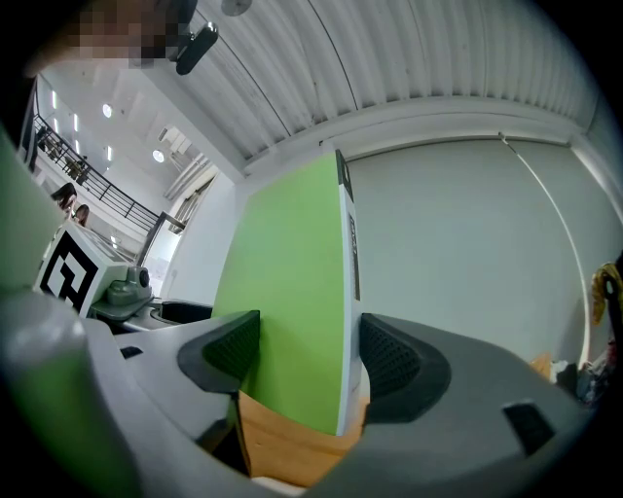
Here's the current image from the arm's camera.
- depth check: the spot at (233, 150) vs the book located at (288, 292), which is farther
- the spot at (233, 150)
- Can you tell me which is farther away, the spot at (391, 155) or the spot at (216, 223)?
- the spot at (216, 223)
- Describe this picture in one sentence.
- A gripper with dark textured pads holds an upright, flat rectangular object with a green face in a bright indoor space with a white ribbed ceiling.
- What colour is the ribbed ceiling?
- White
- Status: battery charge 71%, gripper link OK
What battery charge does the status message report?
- 71%
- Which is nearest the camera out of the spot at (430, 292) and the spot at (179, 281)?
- the spot at (430, 292)
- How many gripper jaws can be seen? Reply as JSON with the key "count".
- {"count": 2}
